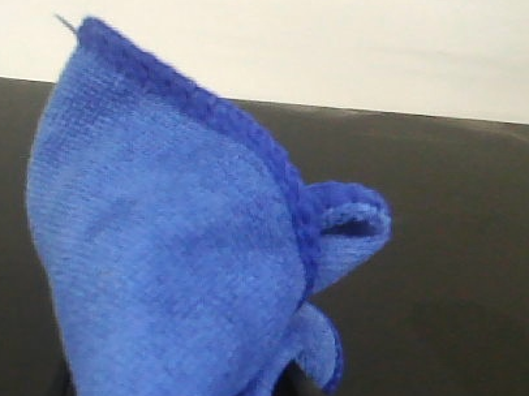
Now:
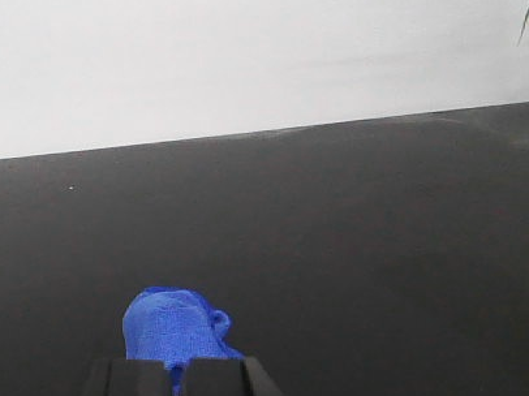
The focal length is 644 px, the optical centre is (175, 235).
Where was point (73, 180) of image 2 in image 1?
hidden
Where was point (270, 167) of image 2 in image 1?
[328, 155]
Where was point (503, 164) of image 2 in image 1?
out of view
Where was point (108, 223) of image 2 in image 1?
hidden
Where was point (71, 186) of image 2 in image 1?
hidden
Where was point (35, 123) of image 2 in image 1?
hidden
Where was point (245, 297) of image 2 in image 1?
hidden
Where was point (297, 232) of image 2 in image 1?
hidden
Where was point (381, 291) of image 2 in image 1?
[412, 331]
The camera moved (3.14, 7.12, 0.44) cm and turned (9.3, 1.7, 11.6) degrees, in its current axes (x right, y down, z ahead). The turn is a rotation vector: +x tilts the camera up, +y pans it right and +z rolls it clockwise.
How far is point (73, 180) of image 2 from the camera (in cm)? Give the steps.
Same point in image 1: hidden, so can't triangulate
Estimated depth: about 71.7 cm
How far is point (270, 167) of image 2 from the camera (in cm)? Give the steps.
Same point in image 1: (328, 155)
Lens distortion: small
With the camera's turn undone = (328, 155) rotated by (-9.3, -1.7, -11.6) degrees = (298, 233)
Disparity in y = 233 - 167 = 66 px
Pixels from centre = 233 - 235 = -2 px
Depth = (focal length * move down - pixels from centre * move ahead) / disparity = (644 * 7.12 - (-2) * 0.44) / 66 = (4585.28 - (-0.88)) / 66 = 4586.16 / 66 = 69.5 cm
